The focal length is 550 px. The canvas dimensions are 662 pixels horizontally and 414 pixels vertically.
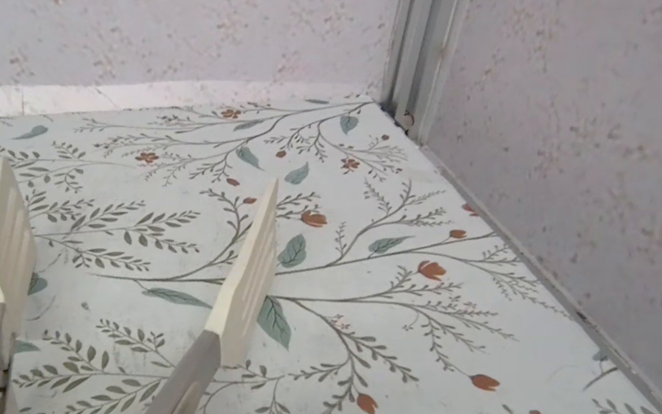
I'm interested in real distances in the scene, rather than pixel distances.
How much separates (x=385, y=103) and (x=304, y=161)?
0.175m

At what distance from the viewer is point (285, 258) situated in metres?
0.307

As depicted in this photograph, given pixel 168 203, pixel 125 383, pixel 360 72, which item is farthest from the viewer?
pixel 360 72

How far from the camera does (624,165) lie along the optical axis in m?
0.359

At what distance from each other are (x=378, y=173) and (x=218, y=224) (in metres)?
0.126

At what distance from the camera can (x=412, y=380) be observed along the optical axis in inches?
9.84

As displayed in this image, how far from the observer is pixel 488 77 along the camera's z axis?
45.7 centimetres

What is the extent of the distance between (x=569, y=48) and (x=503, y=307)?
6.83 inches

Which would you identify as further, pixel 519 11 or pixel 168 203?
pixel 519 11

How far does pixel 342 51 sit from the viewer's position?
20.79 inches

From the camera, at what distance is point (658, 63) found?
340 millimetres

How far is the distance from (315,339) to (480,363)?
3.01 inches

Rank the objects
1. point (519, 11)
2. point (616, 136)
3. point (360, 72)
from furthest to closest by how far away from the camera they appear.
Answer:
point (360, 72) > point (519, 11) > point (616, 136)

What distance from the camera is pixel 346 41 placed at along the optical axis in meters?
0.525

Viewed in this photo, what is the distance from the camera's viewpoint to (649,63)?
1.131 feet

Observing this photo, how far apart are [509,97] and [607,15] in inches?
3.30

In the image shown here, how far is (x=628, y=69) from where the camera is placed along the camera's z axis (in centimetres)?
35.6

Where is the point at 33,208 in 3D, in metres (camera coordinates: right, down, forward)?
(-0.181, 0.000, 0.309)

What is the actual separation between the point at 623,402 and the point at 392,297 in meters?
0.108

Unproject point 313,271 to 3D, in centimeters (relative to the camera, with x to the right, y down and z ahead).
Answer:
(-1.2, 3.4, 30.2)

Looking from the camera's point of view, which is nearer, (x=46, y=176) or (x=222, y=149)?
(x=46, y=176)

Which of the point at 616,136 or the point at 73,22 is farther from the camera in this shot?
the point at 73,22

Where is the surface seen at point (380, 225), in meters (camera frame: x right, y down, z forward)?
(0.027, 0.012, 0.349)
